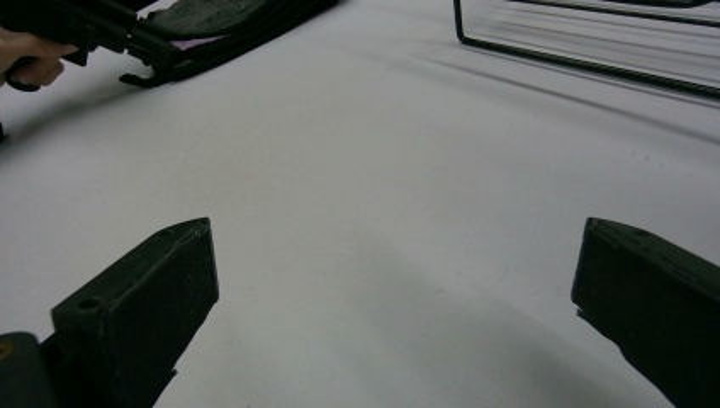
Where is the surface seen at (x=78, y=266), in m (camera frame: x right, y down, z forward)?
(-0.158, 0.035, 0.206)

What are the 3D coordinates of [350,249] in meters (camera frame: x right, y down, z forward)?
(-0.004, 0.020, 0.165)

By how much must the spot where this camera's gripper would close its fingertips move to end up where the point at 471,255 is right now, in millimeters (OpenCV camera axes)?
(36, 14, 35)

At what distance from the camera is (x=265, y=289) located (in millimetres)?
163

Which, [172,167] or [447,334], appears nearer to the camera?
[447,334]

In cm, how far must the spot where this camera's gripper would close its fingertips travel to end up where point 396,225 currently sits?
5.6

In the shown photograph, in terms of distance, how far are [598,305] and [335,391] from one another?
0.088 metres

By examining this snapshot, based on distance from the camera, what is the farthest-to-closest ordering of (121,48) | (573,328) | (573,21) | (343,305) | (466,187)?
(121,48), (573,21), (466,187), (343,305), (573,328)

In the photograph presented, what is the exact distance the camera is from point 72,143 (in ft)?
1.014

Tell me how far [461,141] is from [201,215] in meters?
0.147

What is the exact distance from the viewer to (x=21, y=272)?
0.709 feet

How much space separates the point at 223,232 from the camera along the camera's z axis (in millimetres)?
193

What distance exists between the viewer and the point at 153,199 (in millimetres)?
227

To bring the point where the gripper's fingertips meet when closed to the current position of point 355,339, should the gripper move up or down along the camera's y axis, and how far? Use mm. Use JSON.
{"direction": "down", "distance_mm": 44}

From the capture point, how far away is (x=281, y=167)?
215mm

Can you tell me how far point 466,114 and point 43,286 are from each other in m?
0.253

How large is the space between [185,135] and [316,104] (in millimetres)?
101

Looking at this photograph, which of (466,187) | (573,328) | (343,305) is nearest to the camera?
(573,328)

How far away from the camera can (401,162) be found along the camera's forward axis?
192mm

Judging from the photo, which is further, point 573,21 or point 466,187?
point 573,21

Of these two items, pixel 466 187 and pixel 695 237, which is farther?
pixel 466 187

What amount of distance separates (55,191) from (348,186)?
0.749ft

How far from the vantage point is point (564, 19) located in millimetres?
237

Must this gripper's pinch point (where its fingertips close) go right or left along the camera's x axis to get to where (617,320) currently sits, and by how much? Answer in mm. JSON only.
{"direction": "right", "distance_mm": 46}

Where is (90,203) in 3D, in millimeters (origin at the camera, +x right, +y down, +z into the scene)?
(-179, 0, 244)

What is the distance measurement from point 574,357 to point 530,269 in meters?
0.033

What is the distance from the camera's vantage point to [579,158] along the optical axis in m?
0.164
